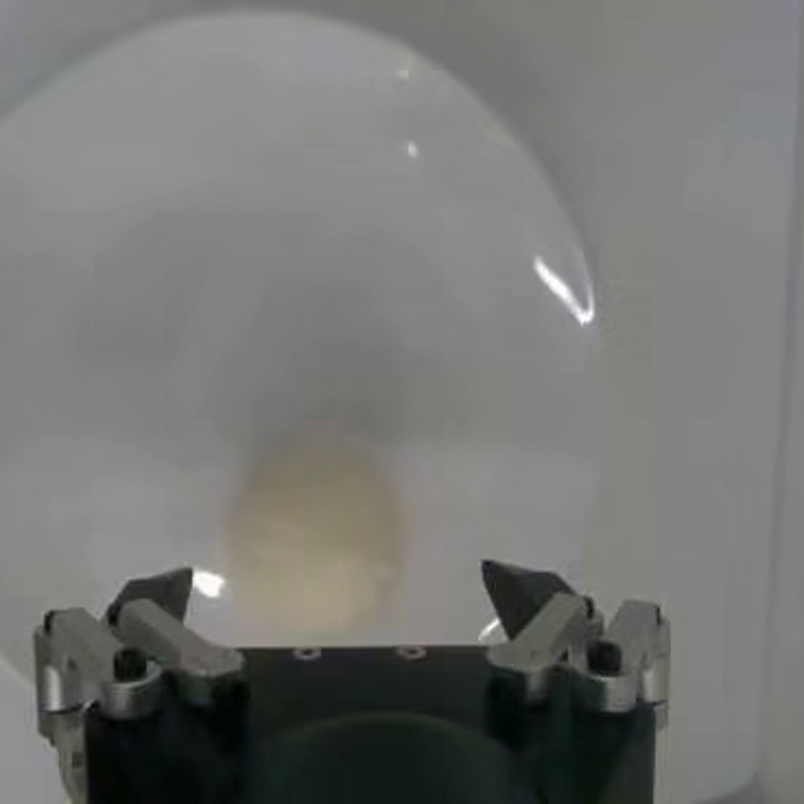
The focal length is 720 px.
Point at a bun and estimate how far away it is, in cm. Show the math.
Pixel: (313, 531)
Edges: (314, 435), (314, 630)
Apparent size = 630 - 435 = 195 px
Actual size: about 9.0 cm
Distance from the camera = focal length * actual size / apparent size = 720 * 9.0 / 195 = 33.2 cm
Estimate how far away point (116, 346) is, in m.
0.29
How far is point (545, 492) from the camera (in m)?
0.37
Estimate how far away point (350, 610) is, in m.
0.34
